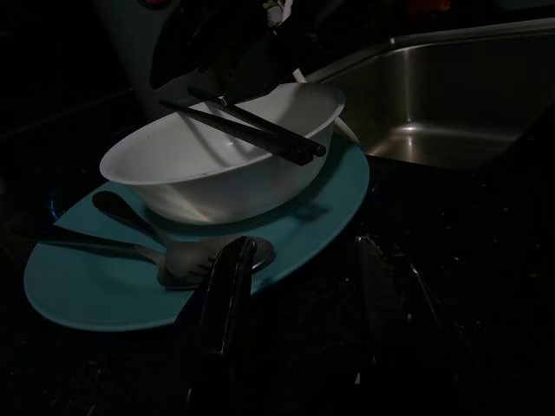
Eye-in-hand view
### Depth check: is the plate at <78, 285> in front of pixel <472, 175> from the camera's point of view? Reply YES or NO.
YES

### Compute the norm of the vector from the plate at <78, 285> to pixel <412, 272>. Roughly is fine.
0.17m

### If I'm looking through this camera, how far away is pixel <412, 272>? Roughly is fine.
0.08m, roughly.

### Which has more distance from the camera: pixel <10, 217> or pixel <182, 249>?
Pixel <10, 217> is further away.

